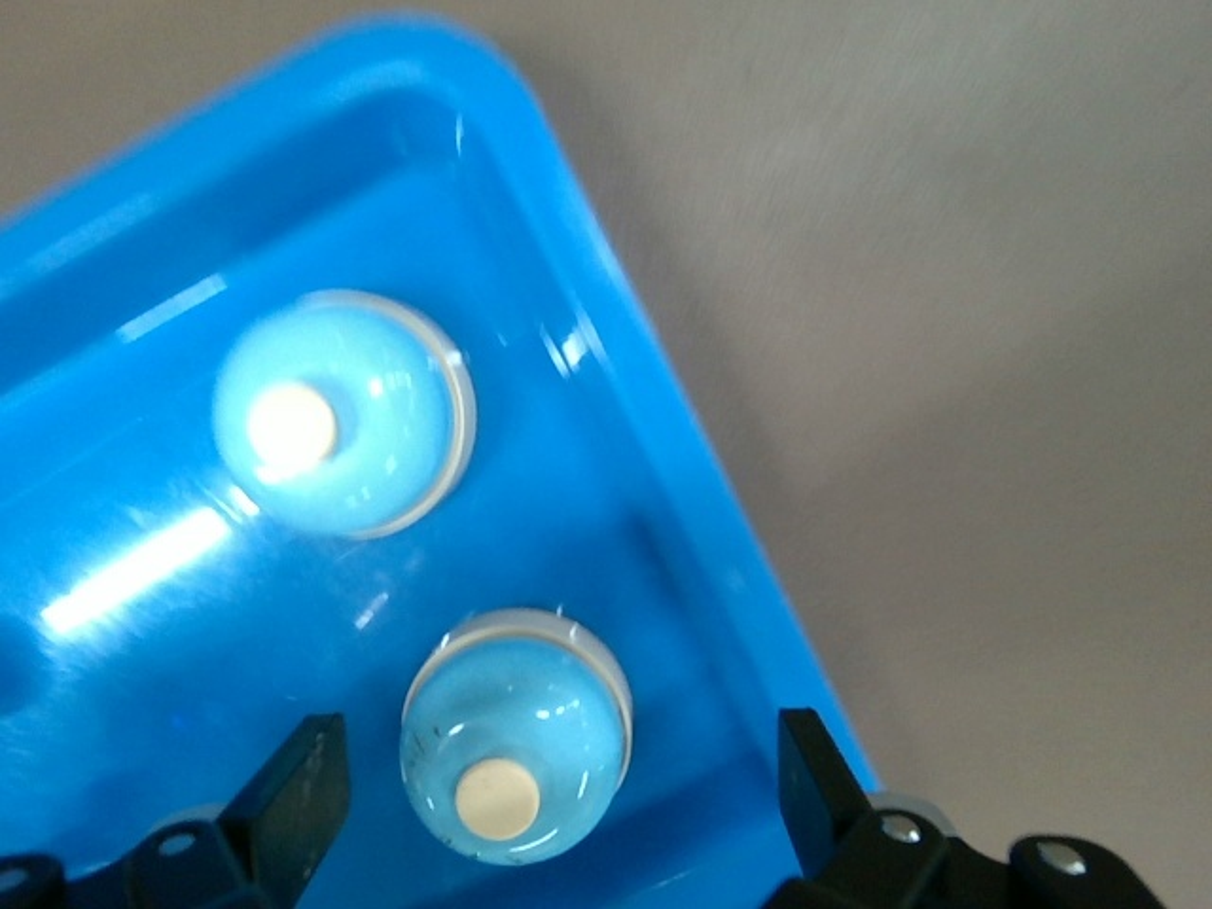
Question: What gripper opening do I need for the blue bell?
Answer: 6.0 cm

